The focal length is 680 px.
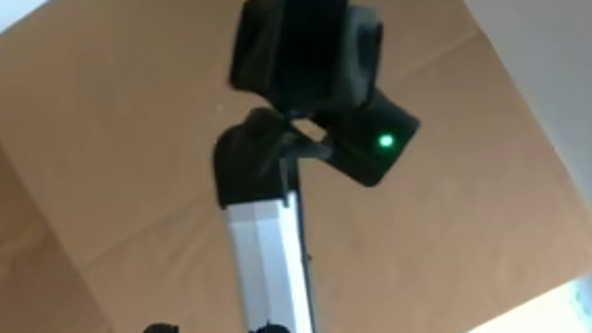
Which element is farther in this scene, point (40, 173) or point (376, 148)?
point (40, 173)

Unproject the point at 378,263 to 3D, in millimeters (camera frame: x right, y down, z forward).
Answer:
(129, 155, 1131)

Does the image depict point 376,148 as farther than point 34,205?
No

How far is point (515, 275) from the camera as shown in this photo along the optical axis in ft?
3.686

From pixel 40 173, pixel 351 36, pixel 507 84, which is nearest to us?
pixel 351 36

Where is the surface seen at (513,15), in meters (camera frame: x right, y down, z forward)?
(1.080, -0.762, 3.484)

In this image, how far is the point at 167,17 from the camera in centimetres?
107.6

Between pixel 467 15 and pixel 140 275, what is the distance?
26.88 inches

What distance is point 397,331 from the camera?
1150 millimetres

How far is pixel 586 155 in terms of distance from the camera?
3576mm

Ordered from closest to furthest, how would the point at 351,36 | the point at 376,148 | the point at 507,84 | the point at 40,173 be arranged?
1. the point at 351,36
2. the point at 376,148
3. the point at 507,84
4. the point at 40,173

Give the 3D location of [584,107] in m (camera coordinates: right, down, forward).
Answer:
(1.427, -0.303, 3.536)

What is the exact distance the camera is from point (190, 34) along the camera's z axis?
1.079m

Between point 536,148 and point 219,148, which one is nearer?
point 219,148

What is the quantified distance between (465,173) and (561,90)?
2.683 meters

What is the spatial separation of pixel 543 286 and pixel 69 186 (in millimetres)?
789

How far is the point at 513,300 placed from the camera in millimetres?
1131

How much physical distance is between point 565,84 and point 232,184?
3.322 m

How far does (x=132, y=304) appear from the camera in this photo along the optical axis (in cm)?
117.1

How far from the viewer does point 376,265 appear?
1132 millimetres

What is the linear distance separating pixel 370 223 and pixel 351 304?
14.0 centimetres

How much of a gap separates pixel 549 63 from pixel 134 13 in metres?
2.884

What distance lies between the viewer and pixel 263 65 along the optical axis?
44.5 cm
